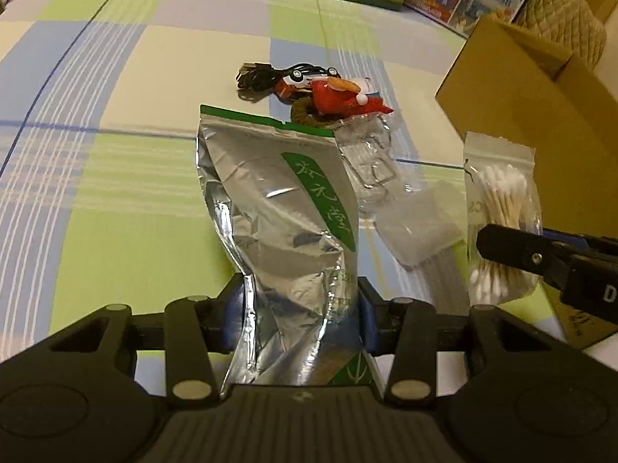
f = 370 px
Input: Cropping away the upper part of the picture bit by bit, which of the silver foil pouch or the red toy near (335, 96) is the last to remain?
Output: the silver foil pouch
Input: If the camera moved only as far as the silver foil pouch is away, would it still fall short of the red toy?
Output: yes
